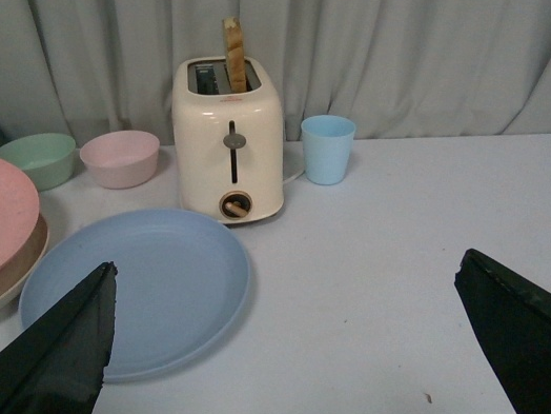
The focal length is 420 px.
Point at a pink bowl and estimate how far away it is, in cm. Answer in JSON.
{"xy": [120, 155], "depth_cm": 67.8}
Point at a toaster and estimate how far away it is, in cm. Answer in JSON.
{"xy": [227, 131], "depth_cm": 46.1}
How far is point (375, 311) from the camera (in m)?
0.418
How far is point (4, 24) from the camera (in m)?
0.594
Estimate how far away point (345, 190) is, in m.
0.602
